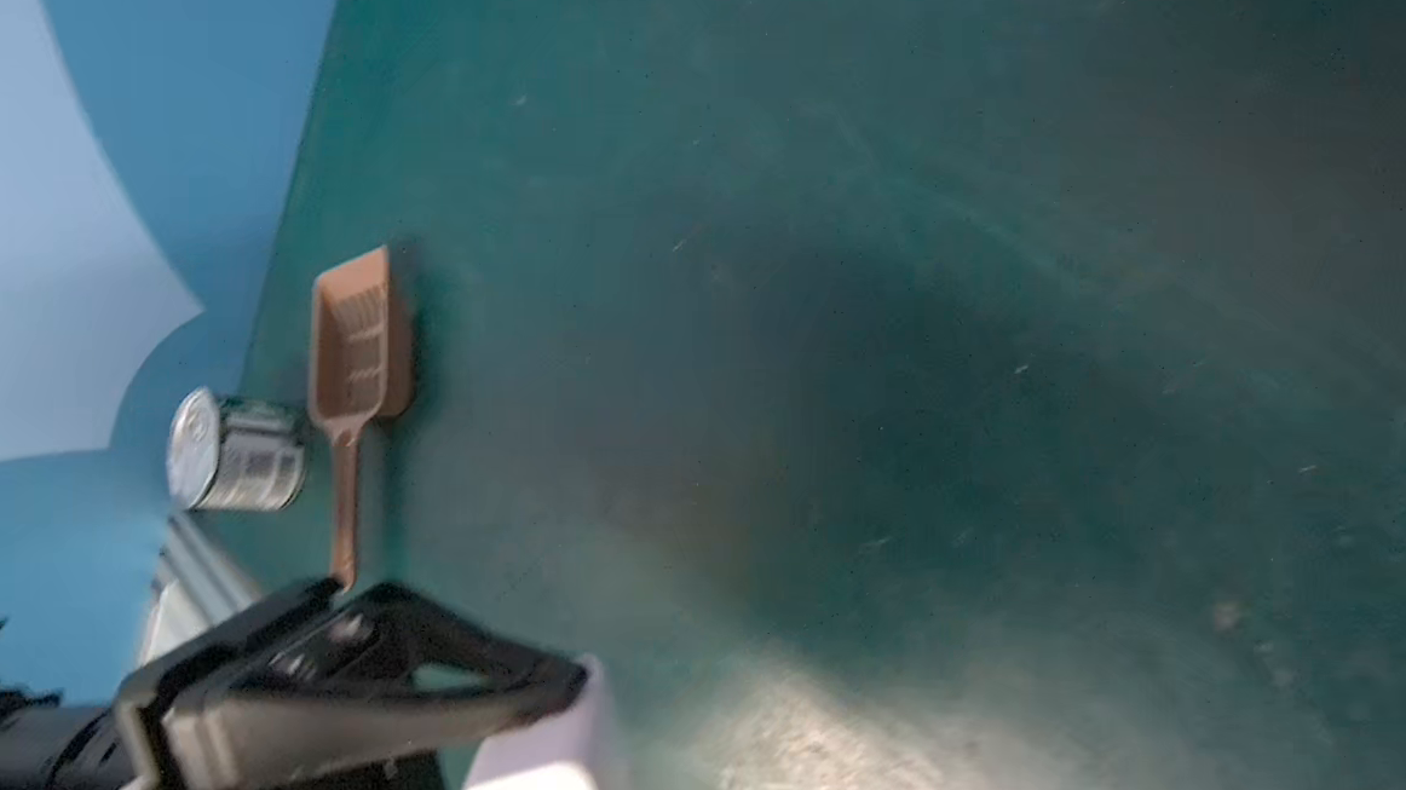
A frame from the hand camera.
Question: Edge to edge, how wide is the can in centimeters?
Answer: Approximately 9.2 cm

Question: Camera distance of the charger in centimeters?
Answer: Approximately 16.3 cm

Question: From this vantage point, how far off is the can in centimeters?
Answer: Approximately 55.0 cm

